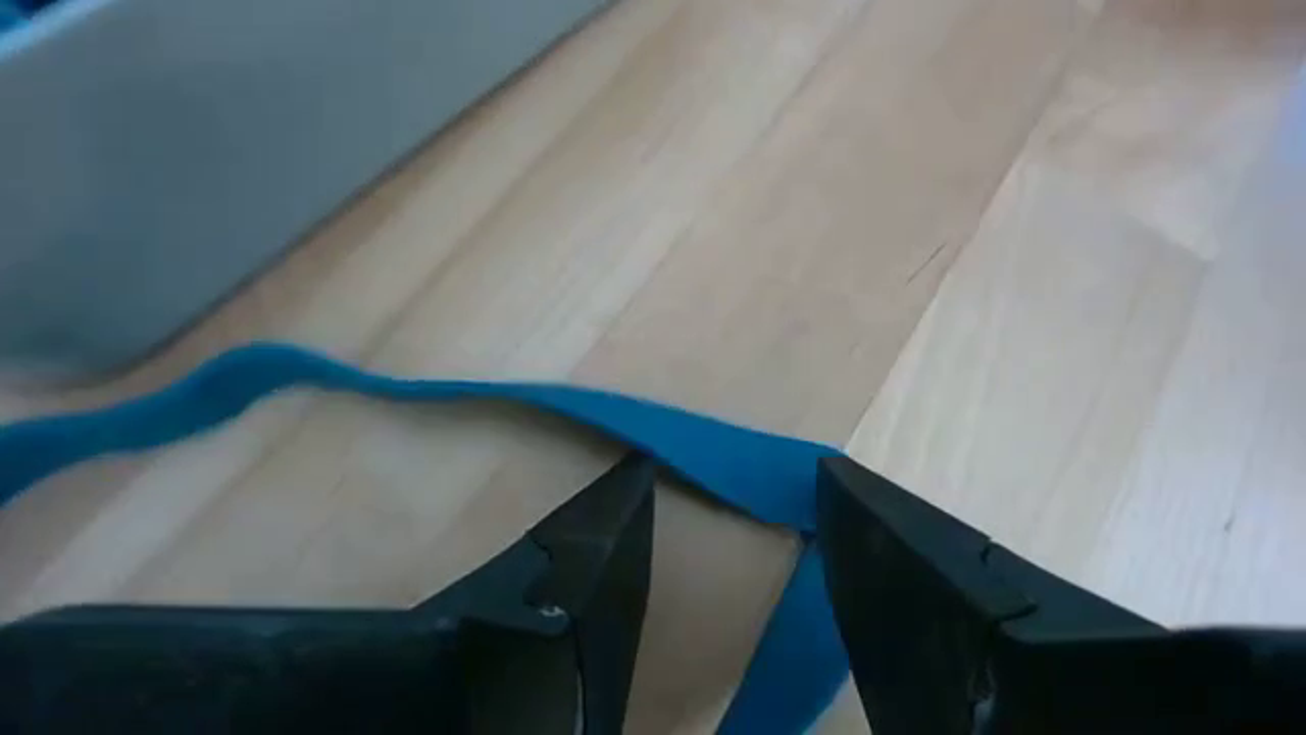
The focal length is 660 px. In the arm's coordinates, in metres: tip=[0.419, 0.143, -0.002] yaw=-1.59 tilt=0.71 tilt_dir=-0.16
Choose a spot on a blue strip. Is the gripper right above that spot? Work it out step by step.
Blue strip: at (749, 466)
Going straight down, the gripper lands at: (719, 490)
Error right in the picture ≈ 0.005 m
Error up in the picture ≈ 0.004 m
Picture right, in the arm's axes = (cos(yaw), sin(yaw)) = (cos(-1.59), sin(-1.59)) = (-0.019, -1.000)
Picture up, in the arm's axes = (-sin(yaw), cos(yaw)) = (1.000, -0.019)
Move = error right × picture right + error up × picture up = 0.005 × (-0.019, -1.000) + 0.004 × (1.000, -0.019) = (0.004, -0.005) m
New position = tip + move = (0.419, 0.143) + (0.004, -0.005) = (0.423, 0.138) m
Length of the move = √(0.004² + (-0.005)²) = 0.006 m
Lined up (within 0.02 m)? 0.006 < 0.02, so yes
